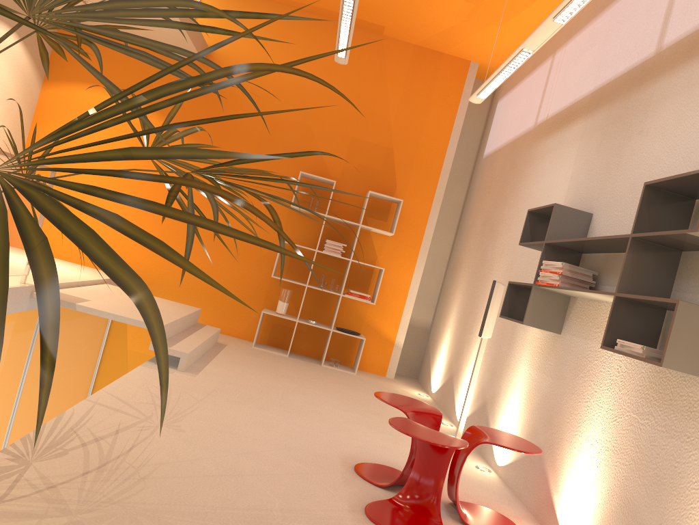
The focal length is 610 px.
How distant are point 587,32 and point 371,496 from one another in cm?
390

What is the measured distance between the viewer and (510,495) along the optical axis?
381 centimetres

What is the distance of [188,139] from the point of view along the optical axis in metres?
6.95

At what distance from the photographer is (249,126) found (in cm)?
699

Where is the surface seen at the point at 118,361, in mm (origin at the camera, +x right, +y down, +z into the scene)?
(-2637, 1126, 6909)

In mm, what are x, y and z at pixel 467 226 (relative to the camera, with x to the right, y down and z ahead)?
(1370, -415, 7003)

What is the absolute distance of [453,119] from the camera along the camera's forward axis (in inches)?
281

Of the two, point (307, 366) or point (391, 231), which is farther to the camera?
point (391, 231)

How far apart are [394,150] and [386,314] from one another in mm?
1922

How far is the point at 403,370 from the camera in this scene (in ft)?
25.0

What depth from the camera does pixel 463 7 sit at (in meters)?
5.89

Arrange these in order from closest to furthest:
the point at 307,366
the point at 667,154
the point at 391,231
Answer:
the point at 667,154
the point at 307,366
the point at 391,231

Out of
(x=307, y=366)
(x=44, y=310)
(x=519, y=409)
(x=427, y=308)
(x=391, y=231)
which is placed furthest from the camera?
(x=427, y=308)

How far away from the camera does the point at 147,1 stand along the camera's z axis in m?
1.31

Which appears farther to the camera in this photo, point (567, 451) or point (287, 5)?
point (287, 5)

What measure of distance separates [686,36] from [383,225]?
4147 millimetres

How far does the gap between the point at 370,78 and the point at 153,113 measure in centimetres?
252

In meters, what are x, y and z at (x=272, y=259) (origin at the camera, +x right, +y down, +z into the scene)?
(-0.90, -0.04, 7.01)

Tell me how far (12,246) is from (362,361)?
4011 millimetres

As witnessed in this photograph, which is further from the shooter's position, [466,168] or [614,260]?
[466,168]

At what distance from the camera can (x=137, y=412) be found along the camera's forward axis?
3448mm

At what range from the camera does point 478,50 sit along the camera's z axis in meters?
6.80

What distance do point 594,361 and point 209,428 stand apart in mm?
2200
